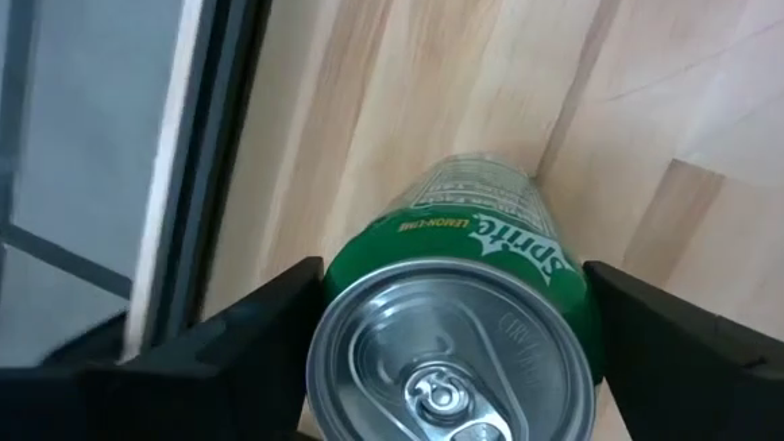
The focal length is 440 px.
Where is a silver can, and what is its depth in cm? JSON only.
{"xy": [447, 360], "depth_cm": 7.5}
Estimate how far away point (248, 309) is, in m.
0.08
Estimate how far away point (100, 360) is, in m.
0.23
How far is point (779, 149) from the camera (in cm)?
16.9
